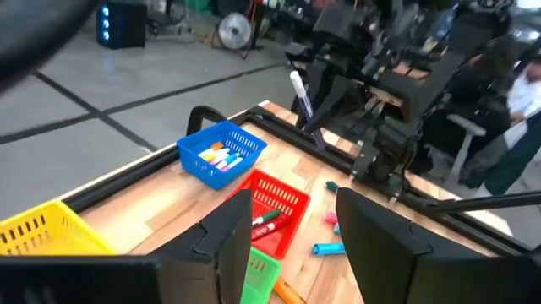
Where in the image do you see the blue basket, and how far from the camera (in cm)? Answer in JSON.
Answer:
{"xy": [221, 152], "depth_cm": 57.1}

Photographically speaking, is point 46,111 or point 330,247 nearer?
point 330,247

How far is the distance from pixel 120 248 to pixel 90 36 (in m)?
3.82

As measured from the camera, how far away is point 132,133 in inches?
77.12

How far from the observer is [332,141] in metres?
0.78

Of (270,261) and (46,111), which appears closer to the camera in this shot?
(270,261)

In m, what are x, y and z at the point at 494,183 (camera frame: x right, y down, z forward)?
(1.448, 0.190, 1.767)

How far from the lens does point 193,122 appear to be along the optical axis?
0.66 metres

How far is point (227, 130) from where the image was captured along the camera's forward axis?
59.9 centimetres

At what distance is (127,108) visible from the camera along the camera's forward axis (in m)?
2.21

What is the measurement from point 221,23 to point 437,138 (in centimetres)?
337.9

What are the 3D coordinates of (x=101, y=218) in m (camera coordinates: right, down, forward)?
(-0.240, 0.090, 0.383)

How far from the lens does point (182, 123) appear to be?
226.6 cm

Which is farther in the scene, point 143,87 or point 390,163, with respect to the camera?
point 143,87

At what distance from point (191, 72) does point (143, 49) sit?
2.415 ft

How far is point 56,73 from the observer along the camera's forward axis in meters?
2.34

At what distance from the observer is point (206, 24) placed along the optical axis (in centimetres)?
483.2

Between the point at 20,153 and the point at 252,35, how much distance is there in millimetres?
3402
